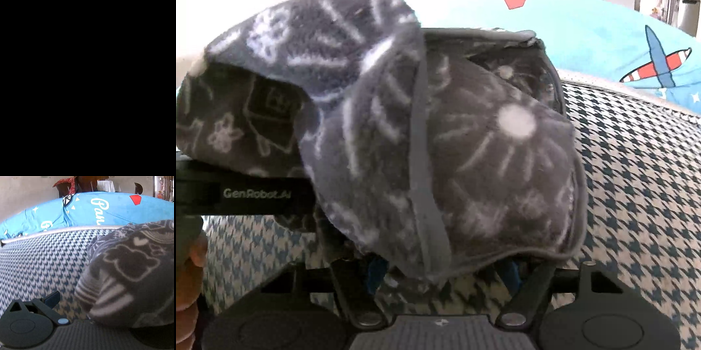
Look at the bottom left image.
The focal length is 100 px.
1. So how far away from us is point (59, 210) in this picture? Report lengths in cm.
Approximately 43.6 centimetres.
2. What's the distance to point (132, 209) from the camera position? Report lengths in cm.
Approximately 37.6 centimetres.
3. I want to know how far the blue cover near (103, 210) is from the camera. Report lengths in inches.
Approximately 16.0 inches.
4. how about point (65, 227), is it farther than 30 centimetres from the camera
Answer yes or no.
Yes.
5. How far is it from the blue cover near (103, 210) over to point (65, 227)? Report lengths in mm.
Approximately 197 millimetres.
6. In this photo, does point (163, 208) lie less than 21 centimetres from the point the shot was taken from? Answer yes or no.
No.
